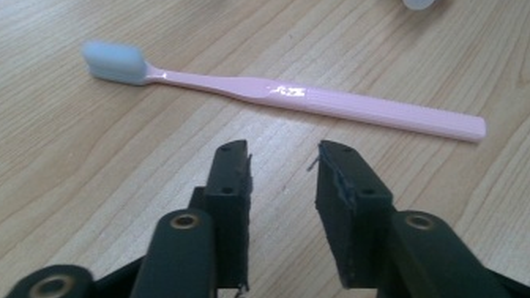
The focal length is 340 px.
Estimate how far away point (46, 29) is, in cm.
17.1
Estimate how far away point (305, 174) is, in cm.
15.1
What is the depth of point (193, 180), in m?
0.147
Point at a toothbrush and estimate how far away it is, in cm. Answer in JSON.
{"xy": [119, 65], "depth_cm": 15.3}
